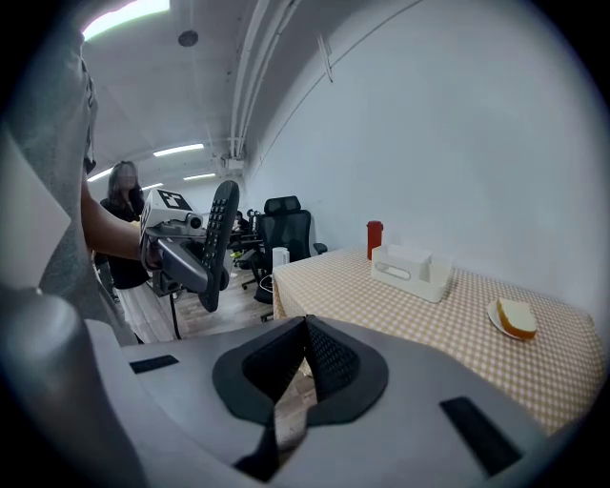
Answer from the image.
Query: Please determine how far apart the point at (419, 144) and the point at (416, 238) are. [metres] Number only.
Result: 0.439
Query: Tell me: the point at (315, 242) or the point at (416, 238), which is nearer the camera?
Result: point at (416, 238)
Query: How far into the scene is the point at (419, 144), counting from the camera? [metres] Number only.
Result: 0.466
